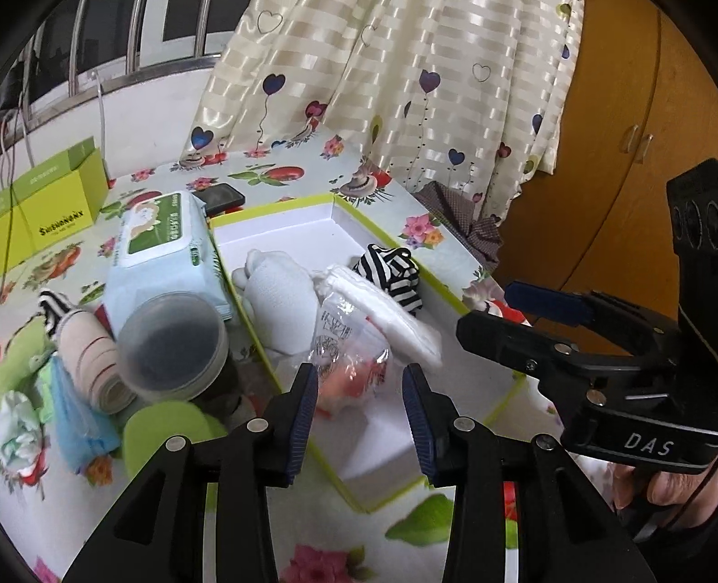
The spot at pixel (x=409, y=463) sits 6.0 inches from the camera.
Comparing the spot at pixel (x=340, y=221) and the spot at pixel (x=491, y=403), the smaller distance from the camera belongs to the spot at pixel (x=491, y=403).
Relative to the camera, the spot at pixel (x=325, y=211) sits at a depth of 13.0 inches.
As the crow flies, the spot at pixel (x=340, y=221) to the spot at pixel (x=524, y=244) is 31.2 inches.
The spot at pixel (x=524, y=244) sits 33.2 inches from the camera.
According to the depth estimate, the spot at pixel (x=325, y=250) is 11.6 inches from the camera.
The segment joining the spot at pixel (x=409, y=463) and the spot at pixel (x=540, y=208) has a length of 35.9 inches.
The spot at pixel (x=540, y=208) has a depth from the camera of 29.7 inches.
